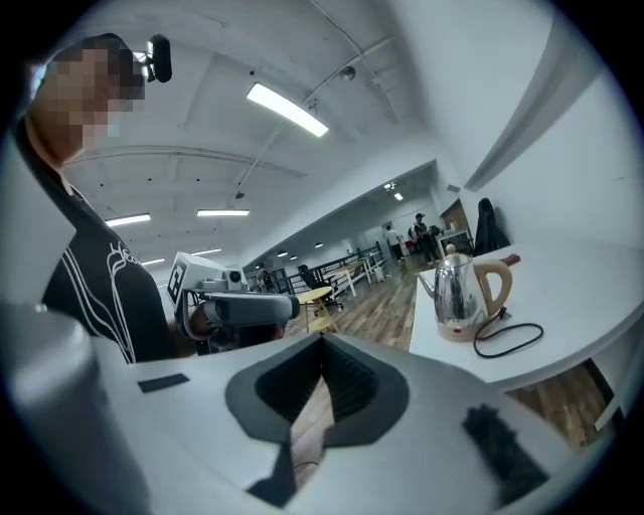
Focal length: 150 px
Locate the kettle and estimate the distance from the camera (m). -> <463, 288>, 0.28 m
